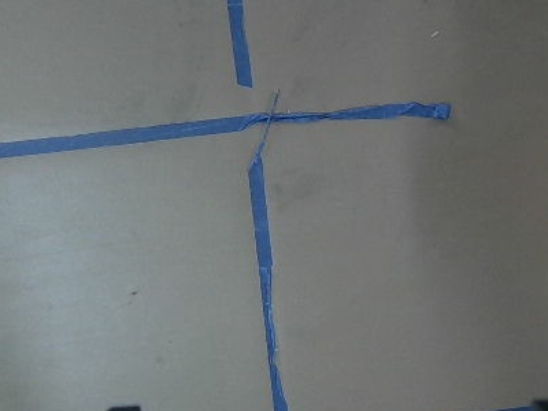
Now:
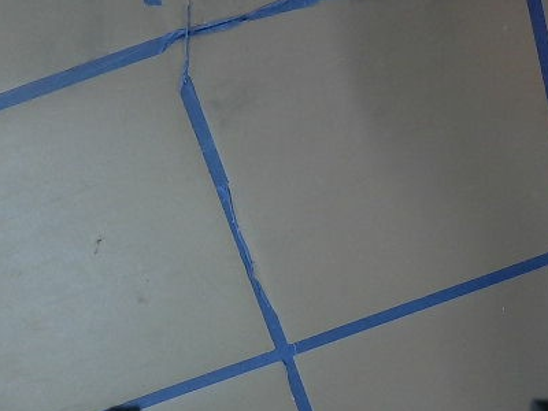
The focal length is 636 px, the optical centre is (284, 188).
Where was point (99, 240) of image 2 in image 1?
[135, 293]
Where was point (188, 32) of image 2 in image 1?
[270, 117]
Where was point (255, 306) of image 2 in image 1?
[268, 391]
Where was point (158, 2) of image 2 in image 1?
[249, 84]
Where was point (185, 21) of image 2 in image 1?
[270, 107]
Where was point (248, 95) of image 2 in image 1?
[312, 187]
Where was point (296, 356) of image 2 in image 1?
out of view
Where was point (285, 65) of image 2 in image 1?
[353, 167]
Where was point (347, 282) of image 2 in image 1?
[362, 388]
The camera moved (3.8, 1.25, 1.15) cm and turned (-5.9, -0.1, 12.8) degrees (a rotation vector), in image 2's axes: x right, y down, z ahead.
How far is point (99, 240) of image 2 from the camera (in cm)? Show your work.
In image 1: (135, 293)
Lens distortion: small
Corrected for the turn = (135, 293) rotated by (5.9, 0.1, -12.8) degrees = (158, 257)
Parallax in x = 158 - 99 = 59 px
Pixels from centre = 158 - 284 = -126 px
Depth = (focal length * move right - pixels from centre * move ahead) / parallax = (636 * 3.8 - (-126) * 1.15) / 59 = (2416.8 - (-144.9)) / 59 = 2561.7 / 59 = 43.4 cm
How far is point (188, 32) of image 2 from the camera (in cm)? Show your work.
In image 1: (270, 117)
Lens distortion: small
Corrected for the turn = (270, 117) rotated by (5.9, 0.1, -12.8) degrees = (248, 55)
Parallax in x = 248 - 188 = 60 px
Pixels from centre = 248 - 284 = -36 px
Depth = (focal length * move right - pixels from centre * move ahead) / parallax = (636 * 3.8 - (-36) * 1.15) / 60 = (2416.8 - (-41.4)) / 60 = 2458.2 / 60 = 41.0 cm
